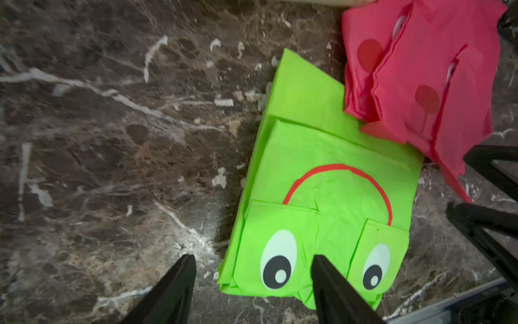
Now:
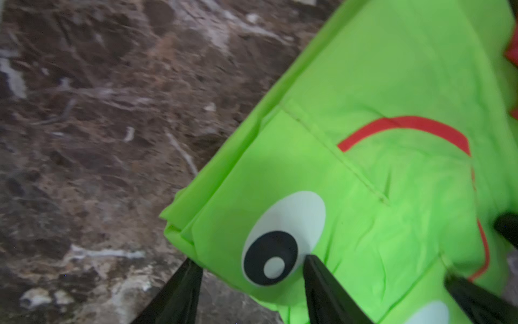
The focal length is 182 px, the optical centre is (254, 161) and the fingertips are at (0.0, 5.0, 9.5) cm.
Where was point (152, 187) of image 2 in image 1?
[150, 240]
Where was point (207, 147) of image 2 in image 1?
[183, 204]
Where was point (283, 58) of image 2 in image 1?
[221, 139]
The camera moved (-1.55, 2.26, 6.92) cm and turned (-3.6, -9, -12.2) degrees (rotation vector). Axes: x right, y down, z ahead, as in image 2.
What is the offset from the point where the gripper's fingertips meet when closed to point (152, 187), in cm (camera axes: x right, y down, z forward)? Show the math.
In image 1: (150, 240)
Lens distortion: small
Without the rotation = (150, 240) rotated by (3.6, 9, 12.2) degrees = (175, 203)
Disparity in x = 175 - 152 = 23 px
Pixels from centre = 175 - 254 = -79 px
Depth = (focal length * move right - pixels from centre * move ahead) / disparity = (182 * (-1.55) - (-79) * 6.92) / 23 = (-282.1 - (-546.68)) / 23 = 264.58 / 23 = 11.5 cm
Right of the camera = (x - centre x) * depth / focal length = (152 - 254) * 11.5 / 182 = -6.4 cm
Down from the camera = (y - centre y) * depth / focal length = (187 - 161) * 11.5 / 182 = 1.6 cm
Offset = (right, down, depth) - fingertips = (-6.4, 1.6, 11.5) - (0.0, 5.0, 9.5) = (-6.4, -3.4, 2.0) cm
Between the fingers? no
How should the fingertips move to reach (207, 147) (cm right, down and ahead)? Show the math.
In image 1: (183, 204)
Lens distortion: small, but non-square pixels can throw off triangulation
Estimated depth: about 10.9 cm
Right of the camera = (x - centre x) * depth / focal length = (207 - 254) * 10.9 / 182 = -2.8 cm
Down from the camera = (y - centre y) * depth / focal length = (147 - 161) * 10.9 / 182 = -0.8 cm
Offset = (right, down, depth) - fingertips = (-2.8, -0.8, 10.9) - (0.0, 5.0, 9.5) = (-2.8, -5.8, 1.4) cm
Between the fingers? no
